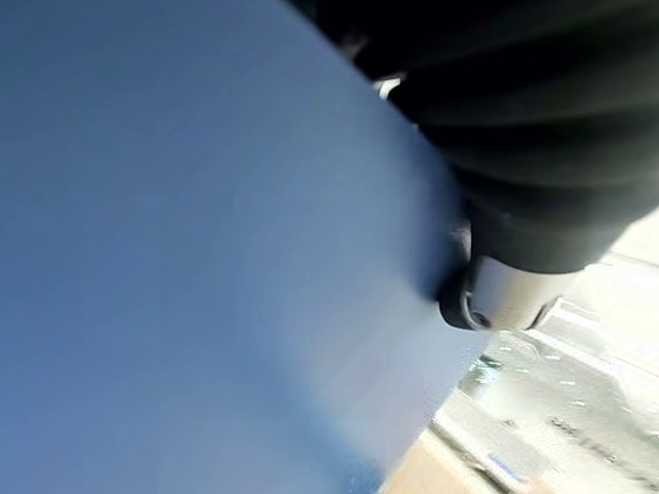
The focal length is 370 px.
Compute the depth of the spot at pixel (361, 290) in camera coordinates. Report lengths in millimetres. 96 millimetres
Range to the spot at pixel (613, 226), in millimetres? 71 millimetres
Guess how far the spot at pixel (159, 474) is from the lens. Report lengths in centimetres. 8.3 centimetres
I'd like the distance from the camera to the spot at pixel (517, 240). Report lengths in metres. 0.080 metres
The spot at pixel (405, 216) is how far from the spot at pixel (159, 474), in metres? 0.087 metres
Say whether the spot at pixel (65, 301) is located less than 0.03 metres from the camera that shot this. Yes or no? No
